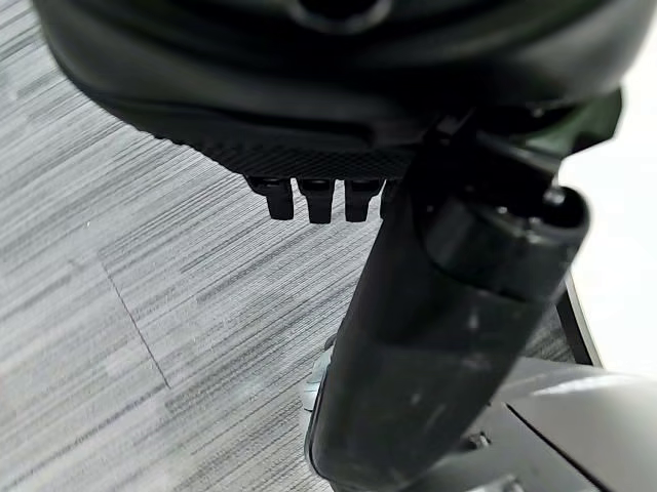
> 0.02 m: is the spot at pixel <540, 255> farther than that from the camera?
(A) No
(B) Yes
B
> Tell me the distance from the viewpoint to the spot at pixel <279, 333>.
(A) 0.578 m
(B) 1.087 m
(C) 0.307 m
A
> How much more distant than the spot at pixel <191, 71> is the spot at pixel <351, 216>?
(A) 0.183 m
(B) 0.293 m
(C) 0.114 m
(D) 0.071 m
C
